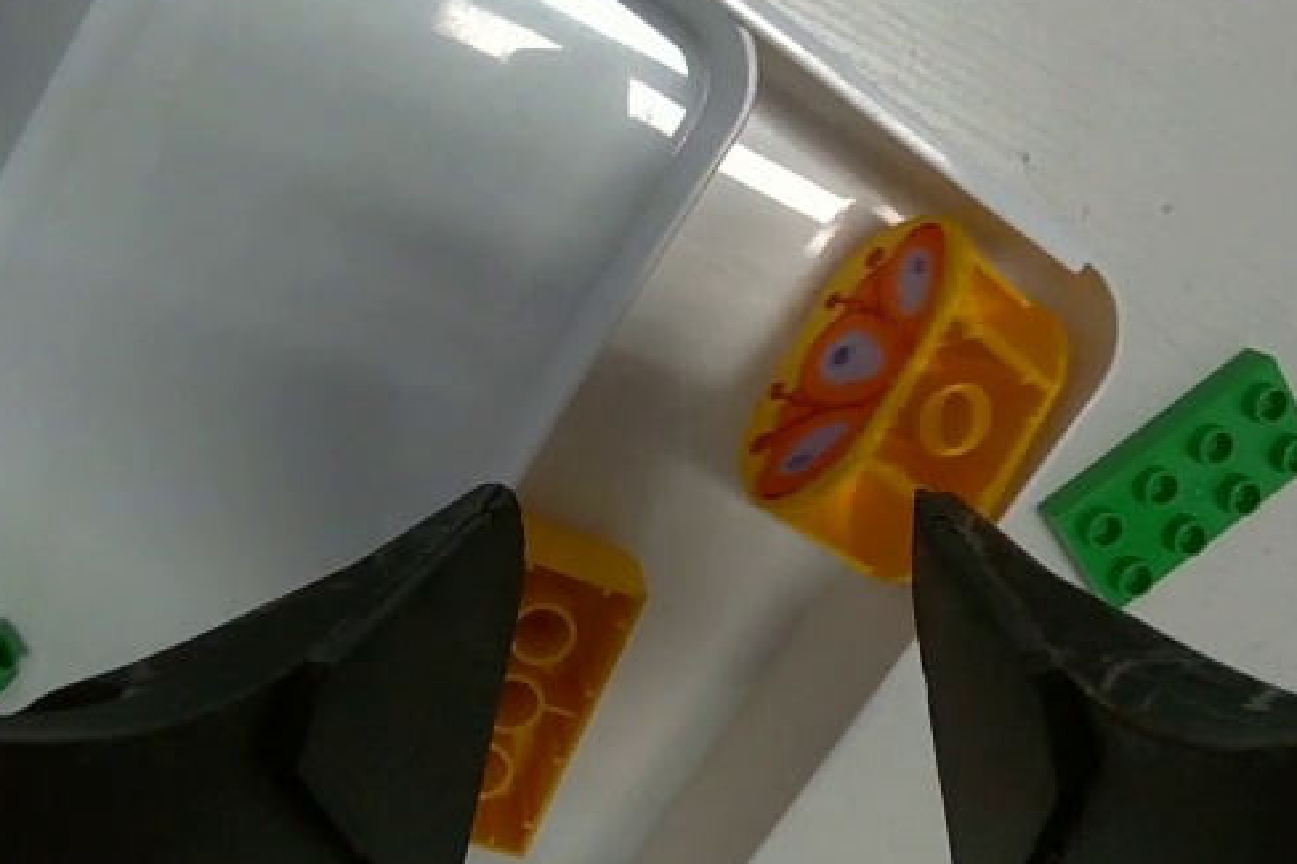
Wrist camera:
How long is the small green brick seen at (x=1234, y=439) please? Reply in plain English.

About 62 mm.

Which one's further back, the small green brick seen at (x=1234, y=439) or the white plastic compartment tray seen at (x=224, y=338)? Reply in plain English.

The small green brick, it's more distant.

